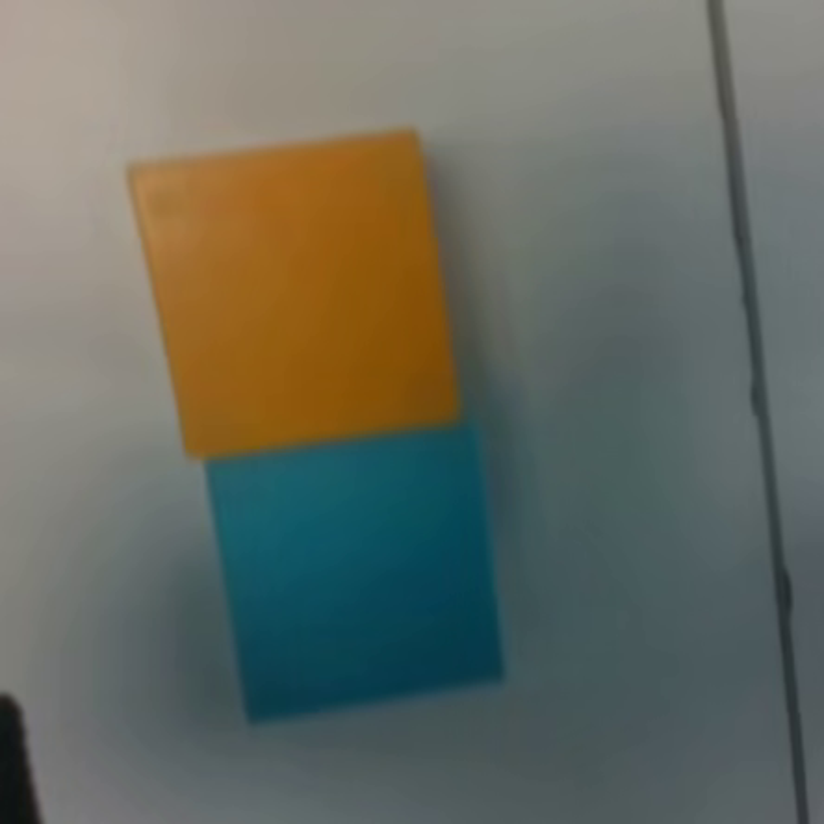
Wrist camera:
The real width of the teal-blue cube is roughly four centimetres.
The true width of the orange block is four centimetres.
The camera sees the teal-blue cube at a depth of eighteen centimetres.
